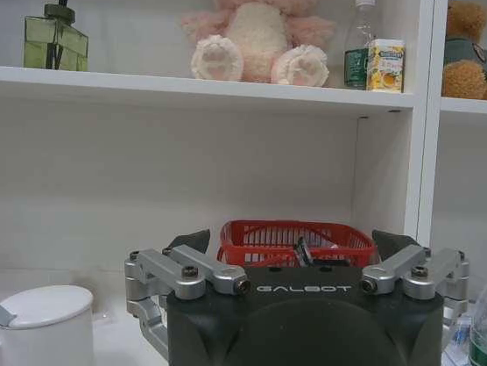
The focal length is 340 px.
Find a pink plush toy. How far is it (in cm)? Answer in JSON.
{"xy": [260, 37], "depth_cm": 53.1}
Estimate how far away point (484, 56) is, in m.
0.597
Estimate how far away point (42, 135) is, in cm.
65.3
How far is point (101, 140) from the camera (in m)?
0.662
